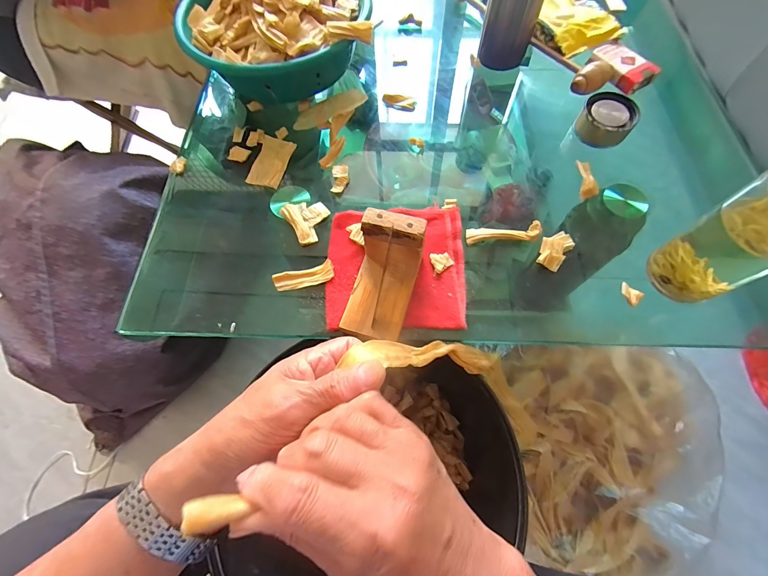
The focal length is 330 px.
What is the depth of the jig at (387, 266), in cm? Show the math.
Edges: (397, 212), (370, 339)
Real size ~ 12.6 cm
Apparent size = sqrt((397 - 370)**2 + (339 - 212)**2) = 130 px
Depth = focal length * real size / apparent size = 330 * 12.6 / 130 = 32.0 cm
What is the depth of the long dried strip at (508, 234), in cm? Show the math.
Edges: (465, 239), (542, 229)
Real size ~ 9.1 cm
Apparent size = sqrt((542 - 465)**2 + (239 - 229)**2) = 78 px
Depth = focal length * real size / apparent size = 330 * 9.1 / 78 = 38.5 cm
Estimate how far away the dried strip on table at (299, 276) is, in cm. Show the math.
Edges: (274, 286), (333, 269)
Real size ~ 7.0 cm
Apparent size = sqrt((333 - 274)**2 + (286 - 269)**2) = 61 px
Depth = focal length * real size / apparent size = 330 * 7.0 / 61 = 37.9 cm
